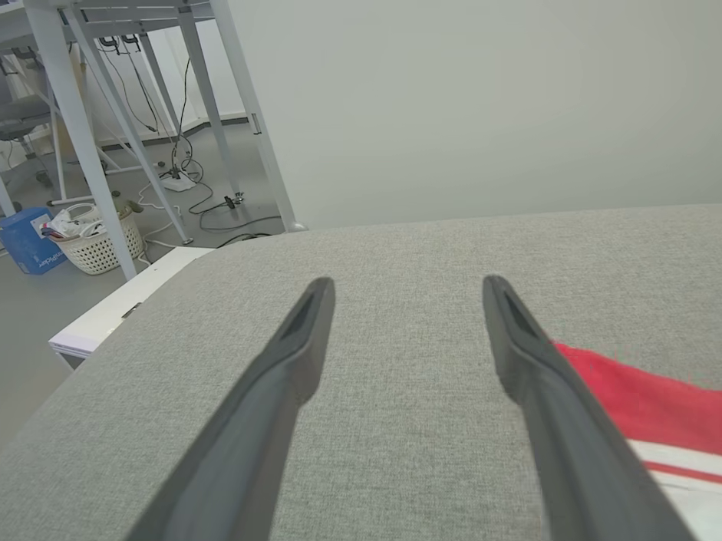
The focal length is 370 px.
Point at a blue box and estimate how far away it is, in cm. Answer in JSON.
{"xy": [37, 254], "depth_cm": 132.2}
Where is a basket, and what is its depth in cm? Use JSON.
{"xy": [88, 252], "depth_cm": 120.4}
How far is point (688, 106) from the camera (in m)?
0.51
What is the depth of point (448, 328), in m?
0.27
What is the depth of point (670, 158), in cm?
55.2
